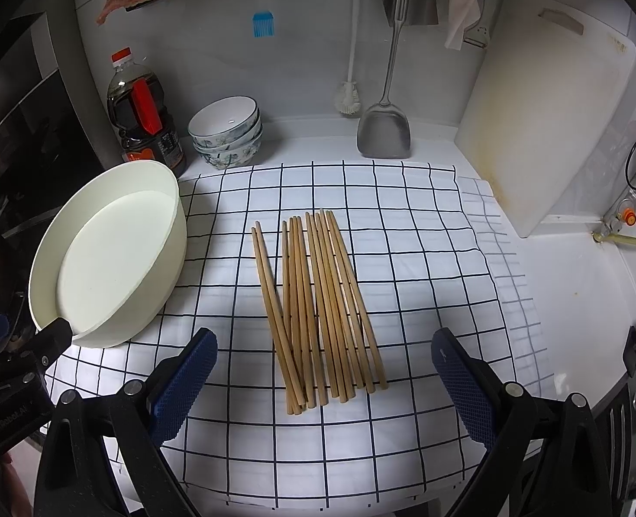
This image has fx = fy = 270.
### I want the depth gap: how far behind the surface at column 291, row 304 is the surface at column 415, row 122 (inches)? Leave out the unit.
7.0

### What's the distance from my viewpoint to the surface at column 353, row 164 (inches)? Leave out the unit.
15.5

### How far does the camera sit from the surface at column 276, row 95 (inches)? Leave out the unit.
16.0

